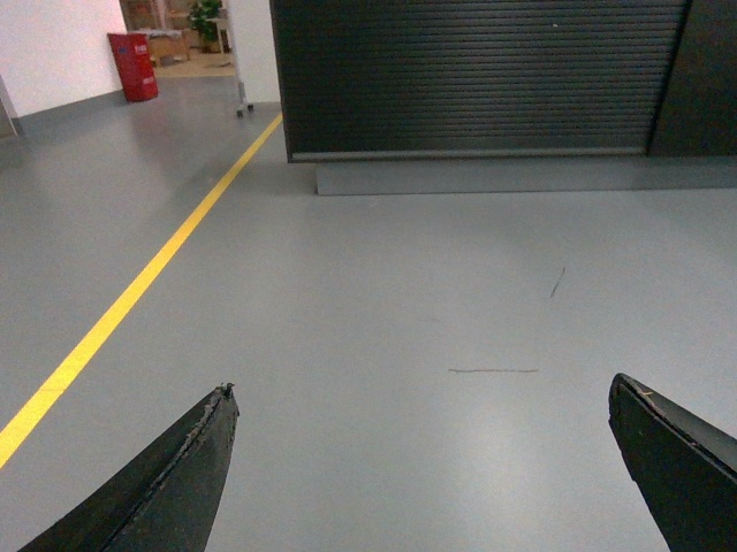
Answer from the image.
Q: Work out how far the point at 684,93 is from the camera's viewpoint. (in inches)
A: 63.4in or so.
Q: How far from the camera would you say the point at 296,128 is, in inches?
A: Roughly 66.0in from the viewpoint.
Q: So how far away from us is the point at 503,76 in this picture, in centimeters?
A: Looks like 159.7cm.
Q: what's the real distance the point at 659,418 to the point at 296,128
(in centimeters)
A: Best guess: 173.5cm.
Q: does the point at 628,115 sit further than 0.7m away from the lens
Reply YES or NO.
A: YES.
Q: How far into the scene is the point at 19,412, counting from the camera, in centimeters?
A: 88.3cm.
